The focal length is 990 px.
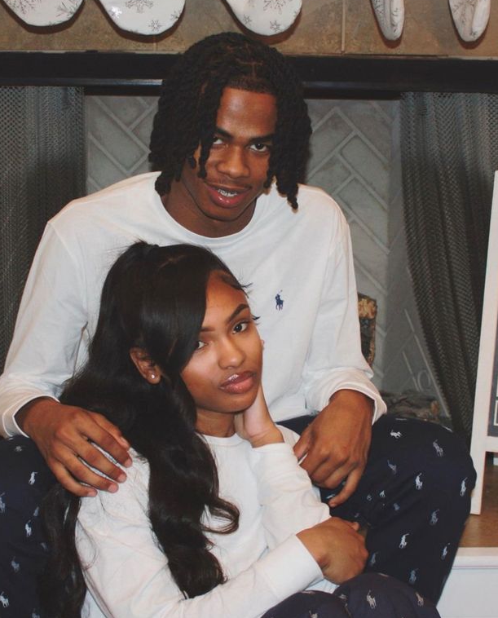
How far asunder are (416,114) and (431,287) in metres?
0.36

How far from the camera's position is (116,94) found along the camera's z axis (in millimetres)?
2205

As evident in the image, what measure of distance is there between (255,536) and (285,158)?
1.78 ft

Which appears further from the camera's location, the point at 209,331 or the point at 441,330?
the point at 441,330

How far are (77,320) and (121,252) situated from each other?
118 millimetres

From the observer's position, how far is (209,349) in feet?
4.06

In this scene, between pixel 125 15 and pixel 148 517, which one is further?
pixel 125 15

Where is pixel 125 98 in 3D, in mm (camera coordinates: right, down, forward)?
(-281, -478, 2235)

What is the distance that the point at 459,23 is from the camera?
6.24 feet

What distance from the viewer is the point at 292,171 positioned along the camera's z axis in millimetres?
1471

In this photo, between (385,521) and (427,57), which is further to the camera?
(427,57)

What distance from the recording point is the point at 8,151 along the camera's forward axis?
1993 millimetres

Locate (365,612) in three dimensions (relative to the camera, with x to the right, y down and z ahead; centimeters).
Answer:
(13, 34, 112)

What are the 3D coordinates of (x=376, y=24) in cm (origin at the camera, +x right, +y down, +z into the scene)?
(25, -56, 197)

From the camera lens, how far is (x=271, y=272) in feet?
4.97

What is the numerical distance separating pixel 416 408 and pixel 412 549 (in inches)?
33.4

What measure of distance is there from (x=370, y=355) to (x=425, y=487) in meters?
0.89

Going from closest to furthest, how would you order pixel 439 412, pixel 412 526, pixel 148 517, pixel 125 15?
pixel 148 517, pixel 412 526, pixel 125 15, pixel 439 412

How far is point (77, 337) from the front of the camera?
146 cm

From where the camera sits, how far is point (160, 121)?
57.9 inches

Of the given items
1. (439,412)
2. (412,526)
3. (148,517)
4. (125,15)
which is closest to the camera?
(148,517)

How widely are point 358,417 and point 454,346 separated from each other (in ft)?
2.45

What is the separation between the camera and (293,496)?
1.26 m
